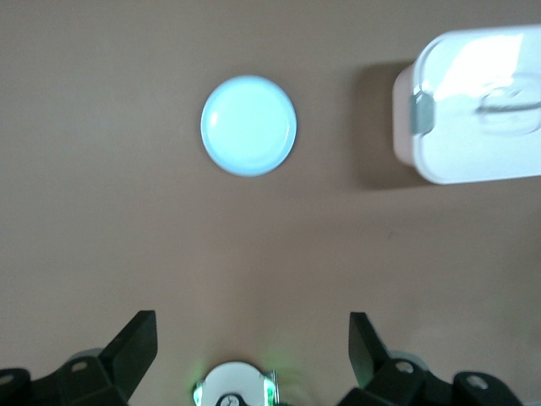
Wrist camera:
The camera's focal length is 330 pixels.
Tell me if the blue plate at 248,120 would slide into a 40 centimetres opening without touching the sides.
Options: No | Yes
Yes
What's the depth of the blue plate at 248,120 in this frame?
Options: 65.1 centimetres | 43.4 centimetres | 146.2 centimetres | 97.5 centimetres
65.1 centimetres
